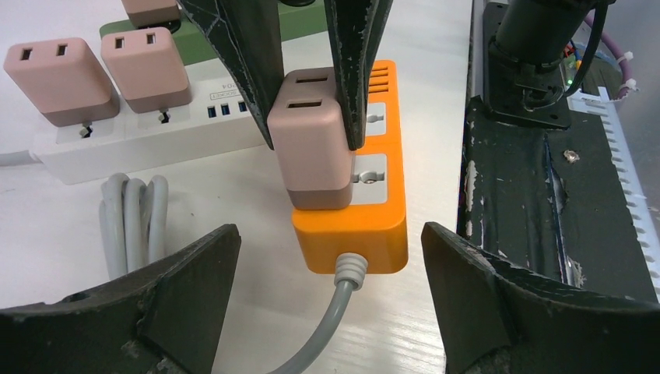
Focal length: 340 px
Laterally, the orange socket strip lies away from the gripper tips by 0.5 inches right.
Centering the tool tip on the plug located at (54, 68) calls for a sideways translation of 6.2 inches left.
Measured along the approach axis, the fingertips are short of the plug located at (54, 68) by 3.7 inches.
